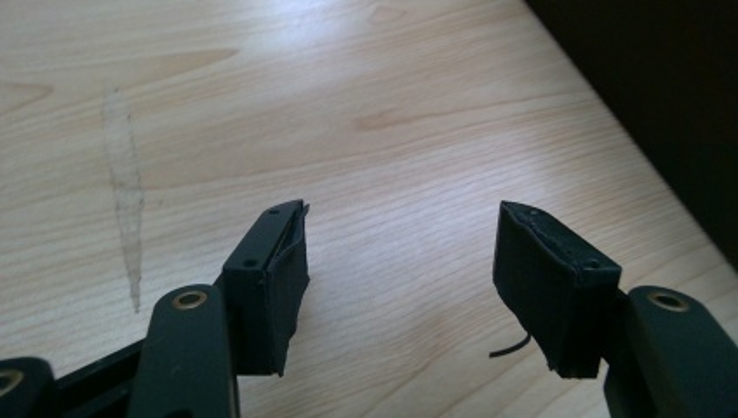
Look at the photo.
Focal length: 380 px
Given the spot at pixel (409, 377) and the spot at pixel (488, 237), the farther one from the lens is the spot at pixel (488, 237).
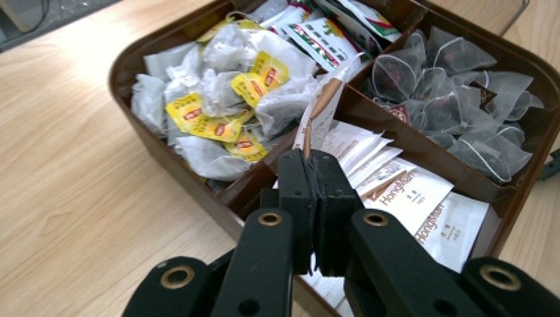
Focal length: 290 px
Given the spot at pixel (91, 112) and the spot at pixel (99, 303), the farther one from the lens is the spot at pixel (91, 112).
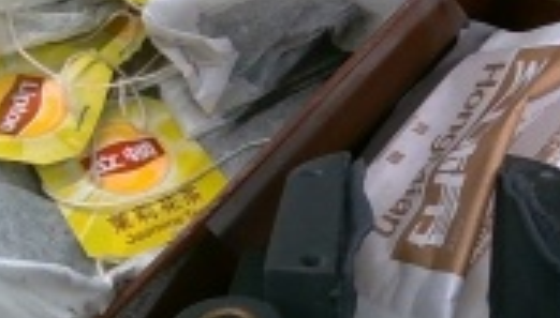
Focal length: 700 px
Given the spot at pixel (201, 8) and the spot at pixel (172, 78), the farther one from the lens is the spot at pixel (172, 78).
